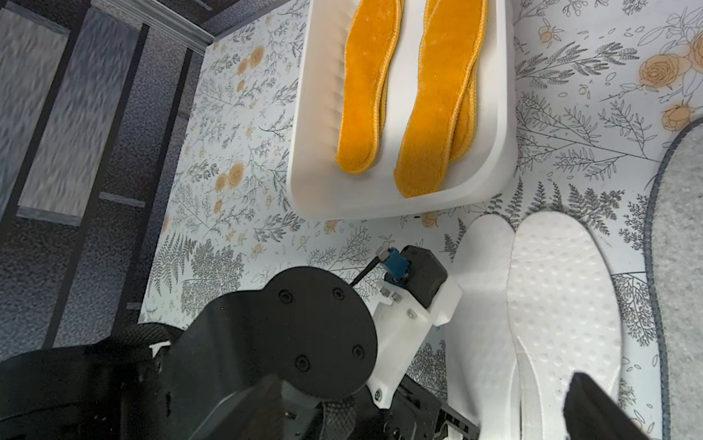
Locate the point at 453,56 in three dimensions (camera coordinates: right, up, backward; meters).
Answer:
(0.101, 0.150, -0.353)

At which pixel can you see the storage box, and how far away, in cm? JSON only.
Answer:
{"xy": [499, 8], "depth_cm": 27.8}

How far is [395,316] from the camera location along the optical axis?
24.3 centimetres

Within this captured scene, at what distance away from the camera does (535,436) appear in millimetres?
276

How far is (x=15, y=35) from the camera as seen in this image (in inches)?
26.73

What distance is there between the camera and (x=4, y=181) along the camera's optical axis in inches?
26.59

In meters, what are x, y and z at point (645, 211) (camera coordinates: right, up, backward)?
(0.213, 0.005, -0.246)

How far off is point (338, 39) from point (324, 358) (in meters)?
0.425

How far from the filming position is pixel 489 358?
0.309 meters

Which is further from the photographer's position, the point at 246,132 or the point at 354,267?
the point at 246,132

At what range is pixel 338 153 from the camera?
0.455 meters

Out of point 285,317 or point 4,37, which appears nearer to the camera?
point 285,317

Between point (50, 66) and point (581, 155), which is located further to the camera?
point (50, 66)

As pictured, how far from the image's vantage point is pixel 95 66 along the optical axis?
2.467 feet

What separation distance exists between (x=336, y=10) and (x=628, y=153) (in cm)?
38.7

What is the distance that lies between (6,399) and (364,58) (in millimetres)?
394

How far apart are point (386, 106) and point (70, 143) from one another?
579mm

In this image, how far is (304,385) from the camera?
6.01 inches
